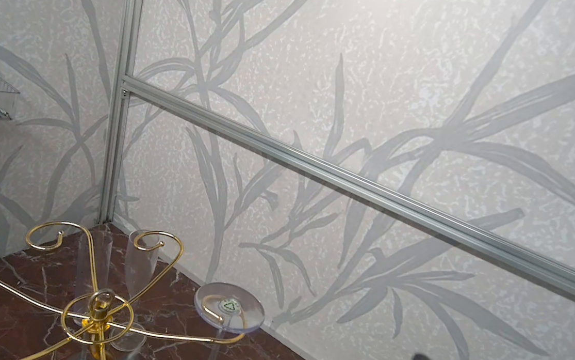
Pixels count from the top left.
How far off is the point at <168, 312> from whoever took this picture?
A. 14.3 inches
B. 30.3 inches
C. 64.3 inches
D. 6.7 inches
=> B
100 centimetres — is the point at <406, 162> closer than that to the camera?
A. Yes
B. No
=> A
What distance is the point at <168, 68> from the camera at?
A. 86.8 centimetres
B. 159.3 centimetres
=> A
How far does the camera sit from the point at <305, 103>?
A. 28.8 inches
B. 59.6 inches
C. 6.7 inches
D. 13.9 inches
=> A
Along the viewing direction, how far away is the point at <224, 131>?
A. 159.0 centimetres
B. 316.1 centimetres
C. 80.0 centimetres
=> C
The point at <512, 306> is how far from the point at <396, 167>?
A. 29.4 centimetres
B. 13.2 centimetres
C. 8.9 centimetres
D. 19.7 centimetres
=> A
